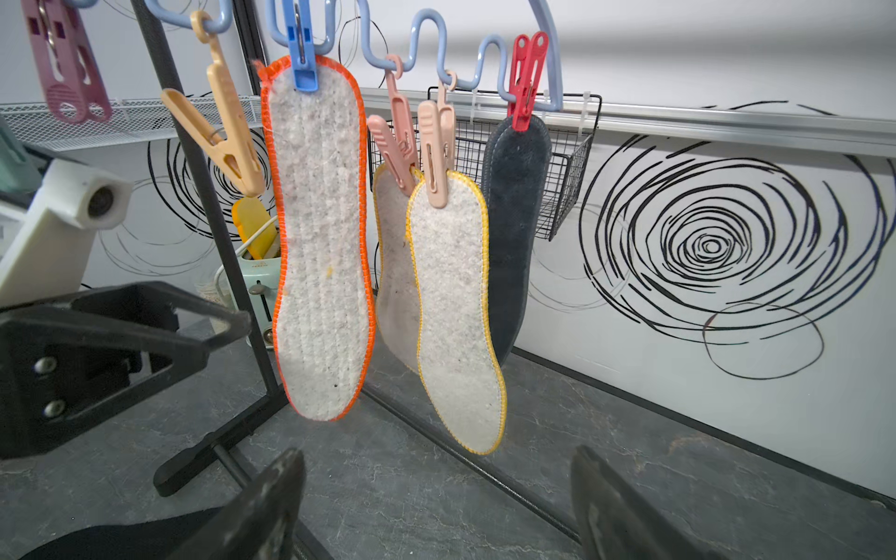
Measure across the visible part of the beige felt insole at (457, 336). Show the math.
True span ≈ 18.9 cm
Endpoints: (444, 207), (469, 450)
Span in pixels = sqrt((469 - 444)^2 + (450 - 207)^2) = 244 px
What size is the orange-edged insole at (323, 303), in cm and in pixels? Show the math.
True span ≈ 22.1 cm
Endpoints: (311, 92), (330, 419)
Span in pixels = sqrt((330 - 311)^2 + (419 - 92)^2) = 328 px
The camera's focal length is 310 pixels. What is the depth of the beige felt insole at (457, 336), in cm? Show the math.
Depth = focal length * true span / span in pixels = 310 * 18.9 / 244 = 24.0 cm
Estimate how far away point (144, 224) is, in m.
0.624
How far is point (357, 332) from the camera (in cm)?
24.0
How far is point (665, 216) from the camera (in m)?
0.444
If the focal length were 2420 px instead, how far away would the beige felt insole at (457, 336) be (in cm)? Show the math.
Depth = focal length * true span / span in pixels = 2420 * 18.9 / 244 = 187.5 cm
